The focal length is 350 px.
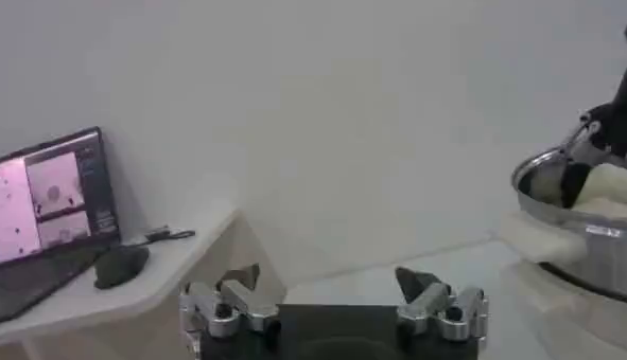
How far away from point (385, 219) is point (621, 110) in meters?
0.449

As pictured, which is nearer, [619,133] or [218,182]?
[619,133]

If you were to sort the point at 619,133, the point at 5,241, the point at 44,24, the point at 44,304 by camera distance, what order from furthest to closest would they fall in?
the point at 5,241, the point at 44,24, the point at 44,304, the point at 619,133

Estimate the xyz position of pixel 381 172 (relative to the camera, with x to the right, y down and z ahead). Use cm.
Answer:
(13.7, -1.5, 70.5)

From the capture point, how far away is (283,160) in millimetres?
726

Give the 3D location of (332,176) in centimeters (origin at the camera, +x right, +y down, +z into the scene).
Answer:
(3.9, -0.7, 71.9)

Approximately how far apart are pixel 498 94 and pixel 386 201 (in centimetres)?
28.6

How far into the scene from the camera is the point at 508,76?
2.079 ft

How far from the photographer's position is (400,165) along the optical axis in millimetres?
697

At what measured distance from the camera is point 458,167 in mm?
683

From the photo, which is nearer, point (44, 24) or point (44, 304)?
point (44, 304)

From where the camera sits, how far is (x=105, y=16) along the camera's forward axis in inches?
28.08

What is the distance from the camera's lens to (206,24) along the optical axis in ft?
2.259

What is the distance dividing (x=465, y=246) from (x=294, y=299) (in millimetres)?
365

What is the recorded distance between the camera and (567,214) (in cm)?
30.1

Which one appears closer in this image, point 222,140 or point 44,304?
point 44,304

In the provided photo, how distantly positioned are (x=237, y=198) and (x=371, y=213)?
0.289 meters

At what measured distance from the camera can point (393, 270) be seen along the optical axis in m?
0.703

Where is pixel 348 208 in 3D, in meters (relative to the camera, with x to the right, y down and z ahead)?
(0.073, 0.059, 0.729)

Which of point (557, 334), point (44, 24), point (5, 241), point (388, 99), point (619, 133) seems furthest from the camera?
point (5, 241)

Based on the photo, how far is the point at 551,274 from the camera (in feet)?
1.102

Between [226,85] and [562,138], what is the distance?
2.132ft

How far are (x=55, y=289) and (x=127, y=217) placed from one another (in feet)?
0.863
